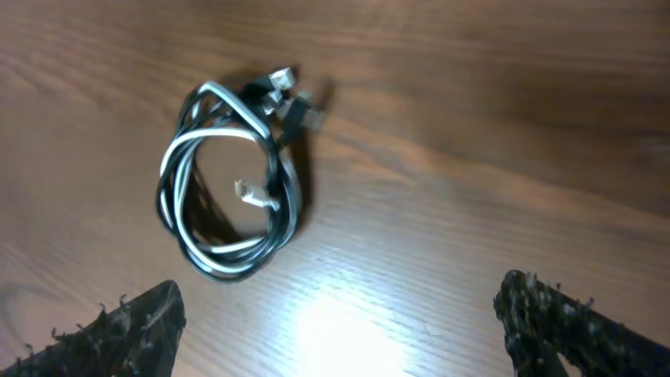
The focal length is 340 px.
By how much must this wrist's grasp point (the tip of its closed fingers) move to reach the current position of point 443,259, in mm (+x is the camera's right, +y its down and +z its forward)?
(65, 7, 102)

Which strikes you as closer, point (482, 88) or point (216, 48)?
point (482, 88)

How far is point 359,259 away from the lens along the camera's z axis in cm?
21.5

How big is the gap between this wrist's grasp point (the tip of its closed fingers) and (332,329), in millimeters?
138

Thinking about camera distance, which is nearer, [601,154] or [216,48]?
[601,154]

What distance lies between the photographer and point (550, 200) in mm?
179

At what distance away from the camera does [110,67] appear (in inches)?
11.67

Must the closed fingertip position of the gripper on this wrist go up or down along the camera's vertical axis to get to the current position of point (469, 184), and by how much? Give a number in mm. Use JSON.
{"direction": "up", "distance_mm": 36}

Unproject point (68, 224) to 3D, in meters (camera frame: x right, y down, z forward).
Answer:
(-0.245, 0.035, 0.313)

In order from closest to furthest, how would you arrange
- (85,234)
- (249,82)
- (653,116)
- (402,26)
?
(653,116) → (402,26) → (249,82) → (85,234)

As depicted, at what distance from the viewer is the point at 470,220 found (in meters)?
0.19

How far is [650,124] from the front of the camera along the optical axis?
16.4cm

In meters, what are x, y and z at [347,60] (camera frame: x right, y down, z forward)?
(0.010, -0.082, 0.220)

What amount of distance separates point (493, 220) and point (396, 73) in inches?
4.07

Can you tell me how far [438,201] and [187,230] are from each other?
0.17 metres

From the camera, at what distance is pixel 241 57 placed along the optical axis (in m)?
0.25

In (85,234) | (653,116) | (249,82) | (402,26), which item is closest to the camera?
(653,116)

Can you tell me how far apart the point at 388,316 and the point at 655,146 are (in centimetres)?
16.3

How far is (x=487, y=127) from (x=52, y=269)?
15.43 inches

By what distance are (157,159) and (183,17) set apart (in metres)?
0.12

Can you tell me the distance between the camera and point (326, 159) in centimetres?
22.4

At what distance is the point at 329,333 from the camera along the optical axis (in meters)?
0.22

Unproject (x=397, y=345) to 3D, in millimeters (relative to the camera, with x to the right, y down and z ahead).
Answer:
(40, 96, 205)

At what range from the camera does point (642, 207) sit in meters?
0.17

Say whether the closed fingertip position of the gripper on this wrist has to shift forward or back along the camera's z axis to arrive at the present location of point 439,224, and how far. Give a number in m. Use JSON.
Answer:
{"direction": "forward", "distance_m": 0.103}

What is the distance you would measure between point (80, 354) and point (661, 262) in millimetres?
227
